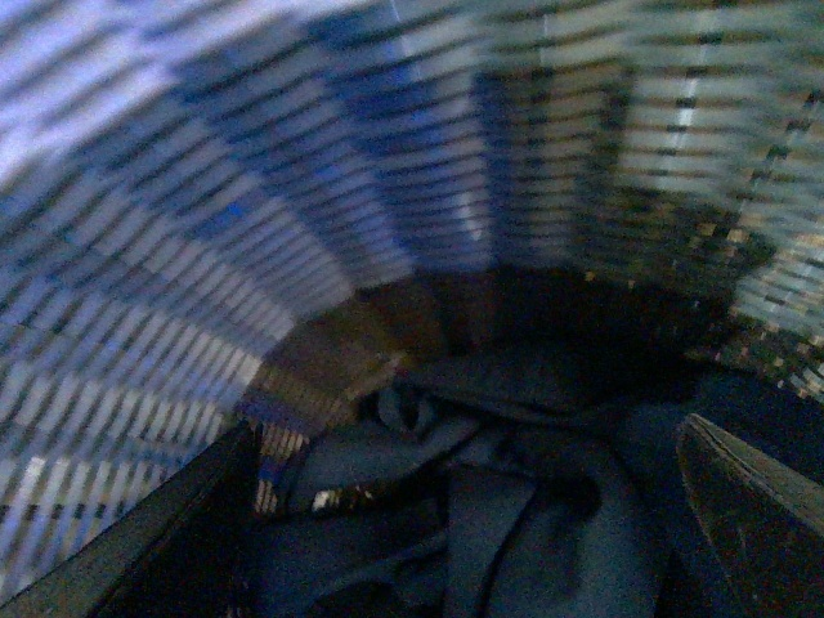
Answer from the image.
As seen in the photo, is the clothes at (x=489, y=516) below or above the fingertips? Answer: below
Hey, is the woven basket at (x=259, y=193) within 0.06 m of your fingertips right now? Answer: no
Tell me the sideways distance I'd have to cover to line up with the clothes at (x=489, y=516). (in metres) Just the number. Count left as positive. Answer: -0.03
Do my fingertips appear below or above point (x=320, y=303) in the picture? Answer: below
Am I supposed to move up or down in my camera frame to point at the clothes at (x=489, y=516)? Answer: down
